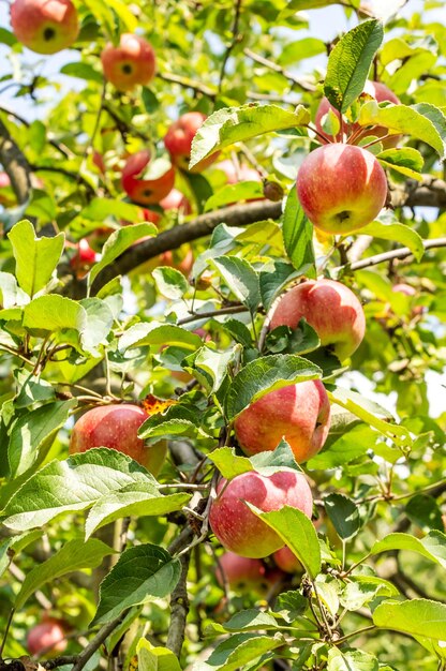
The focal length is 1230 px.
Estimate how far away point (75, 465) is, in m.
0.827
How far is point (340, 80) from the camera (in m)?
0.932
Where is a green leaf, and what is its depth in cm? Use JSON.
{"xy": [242, 127], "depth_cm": 91.1}
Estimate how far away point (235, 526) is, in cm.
84.1
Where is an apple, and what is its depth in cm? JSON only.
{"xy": [264, 498], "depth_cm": 83.7}
